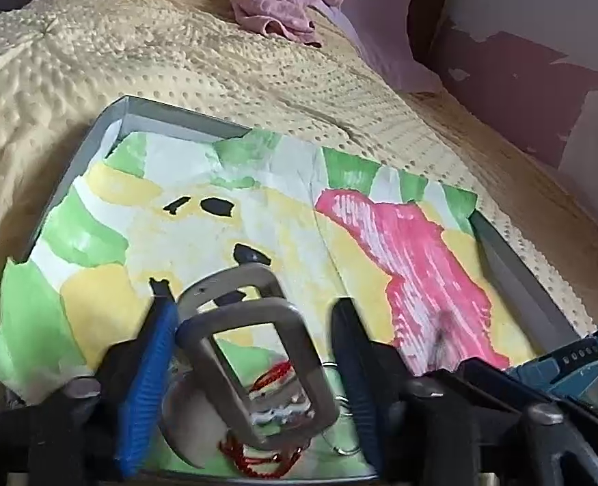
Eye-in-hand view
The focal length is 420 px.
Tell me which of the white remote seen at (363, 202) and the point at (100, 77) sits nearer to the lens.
Not in frame

